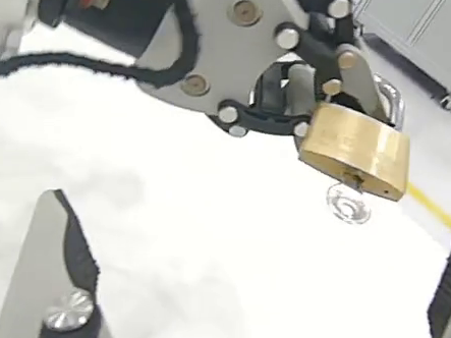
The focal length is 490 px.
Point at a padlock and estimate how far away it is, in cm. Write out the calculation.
Position in the image: (358, 152)
Edges: (307, 128), (408, 173)
Apparent span = sqrt((408 - 307)^2 + (173 - 128)^2) = 111 px
Real span ≈ 4.5 cm
Depth = focal length * real span / apparent span = 490 * 4.5 / 111 = 19.9 cm
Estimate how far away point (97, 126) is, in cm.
40.1
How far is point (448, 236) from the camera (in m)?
1.909
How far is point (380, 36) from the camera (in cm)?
326.8
